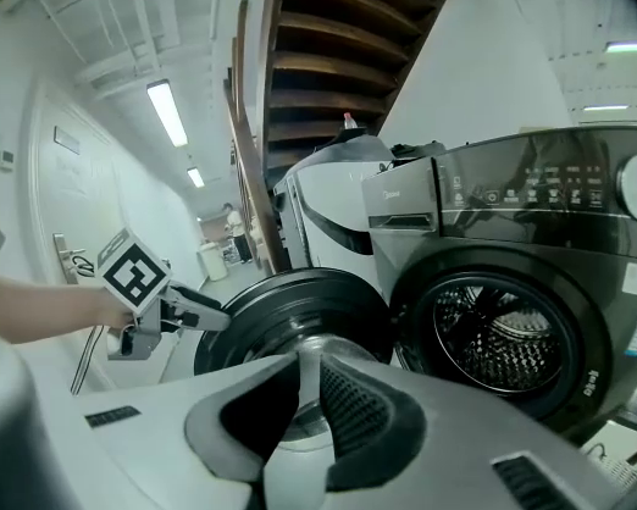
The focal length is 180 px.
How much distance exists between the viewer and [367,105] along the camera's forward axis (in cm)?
152.0

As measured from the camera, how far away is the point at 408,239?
0.366m

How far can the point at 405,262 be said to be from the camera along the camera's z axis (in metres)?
0.395

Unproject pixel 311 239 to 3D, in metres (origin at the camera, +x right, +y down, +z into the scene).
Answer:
(-0.033, -0.076, 0.915)

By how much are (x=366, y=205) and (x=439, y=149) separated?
3.975 ft

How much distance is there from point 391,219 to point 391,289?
0.189 m

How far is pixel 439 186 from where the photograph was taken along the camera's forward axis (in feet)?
0.886

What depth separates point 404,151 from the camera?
1.146 metres

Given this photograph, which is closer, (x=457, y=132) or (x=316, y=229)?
(x=316, y=229)

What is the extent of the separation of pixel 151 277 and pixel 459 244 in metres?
0.423

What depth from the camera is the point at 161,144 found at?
7.425 ft

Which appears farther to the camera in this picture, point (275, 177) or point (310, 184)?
point (275, 177)

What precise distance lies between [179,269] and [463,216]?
341.9 centimetres

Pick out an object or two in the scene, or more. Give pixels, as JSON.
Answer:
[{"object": "dark front-loading washing machine", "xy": [549, 228]}]

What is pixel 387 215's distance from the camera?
1.311ft

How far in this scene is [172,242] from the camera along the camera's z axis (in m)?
2.573

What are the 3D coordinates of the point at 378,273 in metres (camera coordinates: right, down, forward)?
(0.173, 0.053, 0.518)

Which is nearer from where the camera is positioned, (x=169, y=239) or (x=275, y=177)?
(x=275, y=177)
